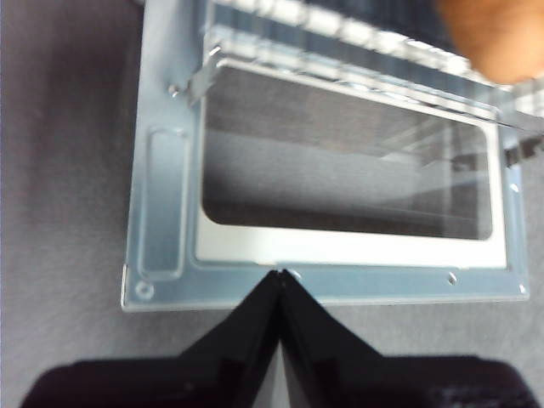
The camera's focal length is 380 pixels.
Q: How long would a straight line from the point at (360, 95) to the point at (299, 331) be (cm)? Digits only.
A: 19.9
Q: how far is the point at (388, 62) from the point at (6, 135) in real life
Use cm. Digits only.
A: 23.4
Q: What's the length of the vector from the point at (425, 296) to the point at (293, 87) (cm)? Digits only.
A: 16.8
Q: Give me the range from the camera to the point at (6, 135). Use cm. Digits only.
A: 19.6
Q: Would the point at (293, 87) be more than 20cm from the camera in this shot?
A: Yes
